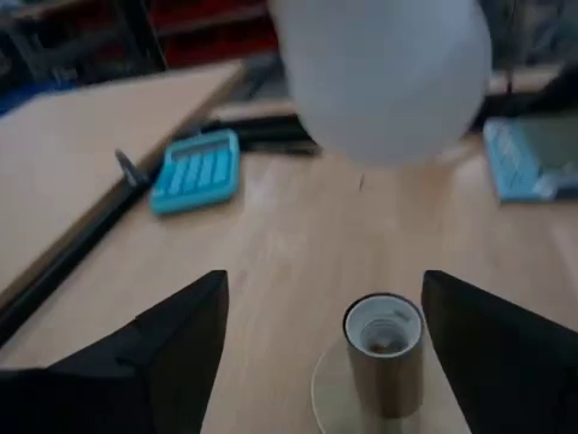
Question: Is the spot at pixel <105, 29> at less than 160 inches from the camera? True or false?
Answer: true

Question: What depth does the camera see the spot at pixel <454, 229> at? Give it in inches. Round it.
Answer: I'd estimate 14 inches.

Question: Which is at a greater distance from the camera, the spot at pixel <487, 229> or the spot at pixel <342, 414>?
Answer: It's the spot at pixel <487, 229>.

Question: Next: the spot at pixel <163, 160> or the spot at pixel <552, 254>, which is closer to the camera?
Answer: Closer: the spot at pixel <552, 254>

